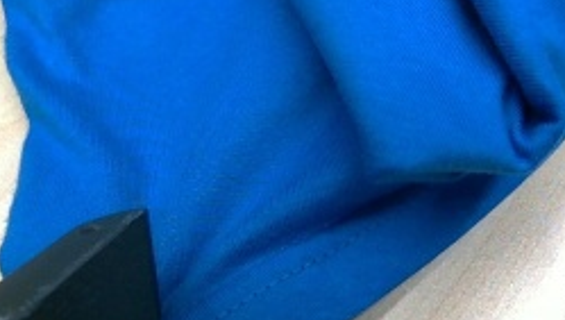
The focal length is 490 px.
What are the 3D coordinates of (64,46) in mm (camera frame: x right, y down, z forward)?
(-49, -26, 122)

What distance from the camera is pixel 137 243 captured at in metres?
0.080

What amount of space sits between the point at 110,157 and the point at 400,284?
6.3cm

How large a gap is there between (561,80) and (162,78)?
8.1 cm

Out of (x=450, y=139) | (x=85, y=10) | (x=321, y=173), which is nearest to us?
(x=450, y=139)

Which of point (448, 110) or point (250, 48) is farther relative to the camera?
point (250, 48)

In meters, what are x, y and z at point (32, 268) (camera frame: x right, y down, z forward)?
(-0.031, 0.014, 0.066)

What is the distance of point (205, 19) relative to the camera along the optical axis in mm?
123

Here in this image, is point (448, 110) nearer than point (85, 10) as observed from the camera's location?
Yes

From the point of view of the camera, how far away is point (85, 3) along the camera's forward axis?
13.1 centimetres

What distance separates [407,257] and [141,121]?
0.062 metres

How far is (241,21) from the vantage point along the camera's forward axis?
0.395ft

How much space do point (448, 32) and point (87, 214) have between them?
0.240 feet

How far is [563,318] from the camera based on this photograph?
0.290ft

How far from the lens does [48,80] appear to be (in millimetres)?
116

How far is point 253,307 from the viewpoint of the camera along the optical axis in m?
0.086

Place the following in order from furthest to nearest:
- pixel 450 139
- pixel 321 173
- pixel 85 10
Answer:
pixel 85 10 > pixel 321 173 > pixel 450 139

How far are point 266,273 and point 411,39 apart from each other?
0.047 metres

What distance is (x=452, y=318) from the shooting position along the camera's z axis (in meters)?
0.092

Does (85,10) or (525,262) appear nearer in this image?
(525,262)

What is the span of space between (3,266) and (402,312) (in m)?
0.075

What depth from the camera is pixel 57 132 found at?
109 millimetres

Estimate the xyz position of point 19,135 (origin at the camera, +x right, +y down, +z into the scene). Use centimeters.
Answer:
(-6.3, -0.6, 12.9)
